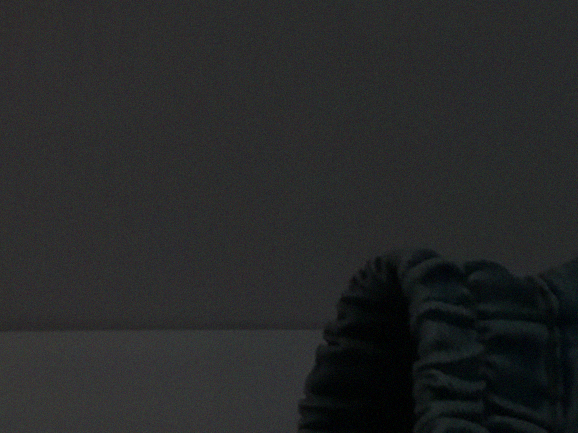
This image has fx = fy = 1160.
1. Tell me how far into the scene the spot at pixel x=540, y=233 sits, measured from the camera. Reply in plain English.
I'd say 370 millimetres.
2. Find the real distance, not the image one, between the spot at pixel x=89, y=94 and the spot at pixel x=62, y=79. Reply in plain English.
Around 8 millimetres, point to point.
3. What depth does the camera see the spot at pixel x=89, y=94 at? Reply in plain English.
It's about 306 millimetres away.
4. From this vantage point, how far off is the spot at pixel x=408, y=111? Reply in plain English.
Looks like 332 millimetres.
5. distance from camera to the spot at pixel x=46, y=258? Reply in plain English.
Somewhere near 336 millimetres.
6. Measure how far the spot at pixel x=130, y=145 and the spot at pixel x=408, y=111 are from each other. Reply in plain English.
It's about 80 millimetres.
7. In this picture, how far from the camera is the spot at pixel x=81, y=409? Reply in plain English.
It's about 333 millimetres away.
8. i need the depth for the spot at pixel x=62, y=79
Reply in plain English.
The spot at pixel x=62, y=79 sits about 302 millimetres away.
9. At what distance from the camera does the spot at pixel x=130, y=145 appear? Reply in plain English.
About 318 millimetres from the camera.
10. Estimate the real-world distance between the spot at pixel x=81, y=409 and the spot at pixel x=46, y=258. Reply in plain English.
I get 44 millimetres.
